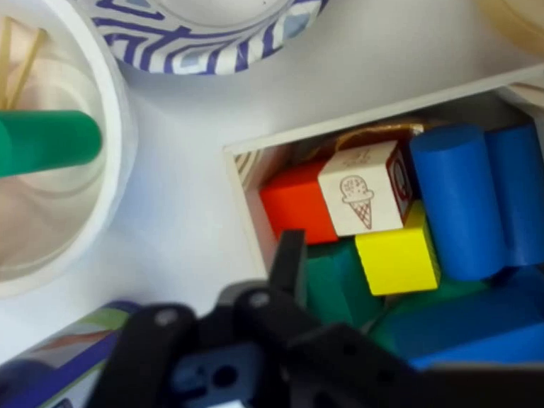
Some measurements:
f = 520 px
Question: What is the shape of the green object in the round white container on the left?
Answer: The green object is cylindrical.

Question: What is the distance between the camera and the wooden box seen at 386,108? Spell it out.
Answer: two hundred twenty-nine millimetres

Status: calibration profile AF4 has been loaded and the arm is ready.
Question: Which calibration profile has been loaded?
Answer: The loaded calibration profile is AF4.

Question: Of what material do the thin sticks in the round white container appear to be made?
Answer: Wood

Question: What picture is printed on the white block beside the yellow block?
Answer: An ice cream cone

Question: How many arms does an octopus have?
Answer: Eight arms

Question: What's the depth to the blue rectangular block seen at 478,337? Spell it out.
Answer: one hundred eighty-eight millimetres

